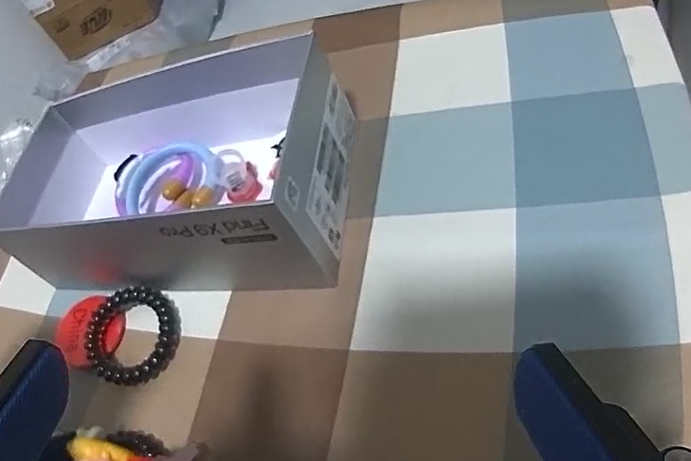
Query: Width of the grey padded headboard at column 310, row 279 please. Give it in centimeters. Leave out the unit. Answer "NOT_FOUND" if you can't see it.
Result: NOT_FOUND
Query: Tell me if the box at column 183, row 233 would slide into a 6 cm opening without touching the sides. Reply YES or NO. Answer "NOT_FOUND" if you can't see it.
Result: NO
